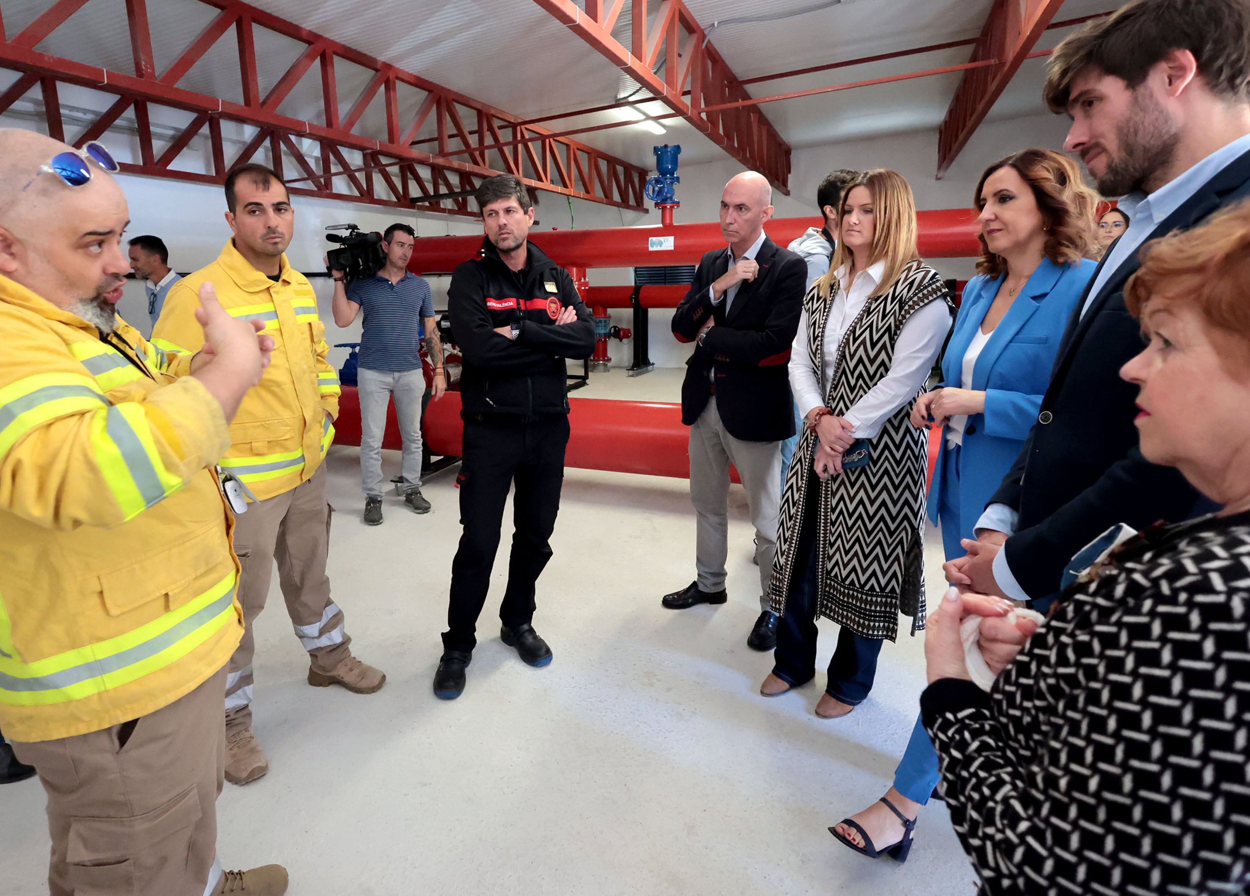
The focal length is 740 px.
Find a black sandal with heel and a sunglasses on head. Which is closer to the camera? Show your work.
Black sandal with heel: at (867, 840), depth ≈ 177.4 cm
Sunglasses on head: at (79, 164), depth ≈ 120.1 cm
Depths: 120.1 < 177.4
Answer: sunglasses on head
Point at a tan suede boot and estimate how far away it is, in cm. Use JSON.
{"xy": [350, 676], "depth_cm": 242.9}
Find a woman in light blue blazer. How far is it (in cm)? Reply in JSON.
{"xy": [989, 399], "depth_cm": 169.3}
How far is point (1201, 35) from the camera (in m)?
1.235
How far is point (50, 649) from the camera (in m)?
1.211
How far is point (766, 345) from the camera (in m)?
2.438
